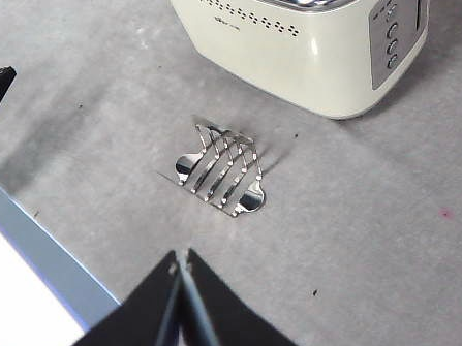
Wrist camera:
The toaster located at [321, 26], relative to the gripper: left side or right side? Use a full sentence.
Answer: To reach the toaster located at [321, 26], the hand has to go right.
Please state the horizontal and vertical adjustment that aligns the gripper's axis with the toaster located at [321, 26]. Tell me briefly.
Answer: Go 103 mm to the right and 48 mm up.
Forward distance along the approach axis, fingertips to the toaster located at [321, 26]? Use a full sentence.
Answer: Along the tool axis, the toaster located at [321, 26] sits beyond the tool tip by 258 mm.
